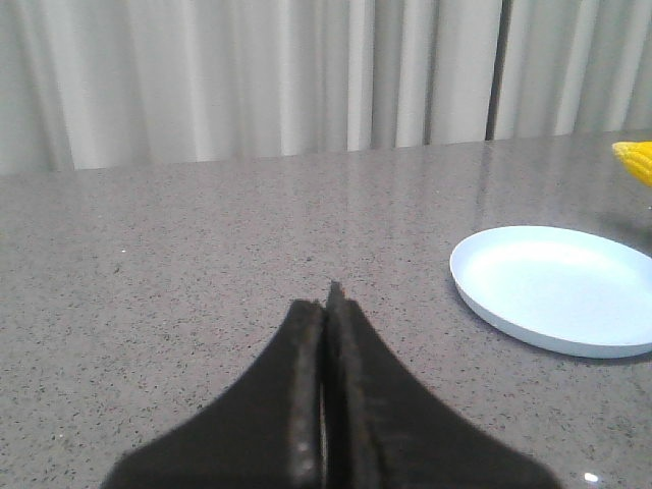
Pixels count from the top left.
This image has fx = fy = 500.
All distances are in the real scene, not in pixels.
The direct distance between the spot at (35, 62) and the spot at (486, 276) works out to 65.1 cm.
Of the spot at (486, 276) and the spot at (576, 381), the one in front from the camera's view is the spot at (576, 381).
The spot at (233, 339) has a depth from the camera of 38.2 cm.
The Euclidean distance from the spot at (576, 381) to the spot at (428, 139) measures 58.7 cm.
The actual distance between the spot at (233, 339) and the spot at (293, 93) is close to 47.8 cm.
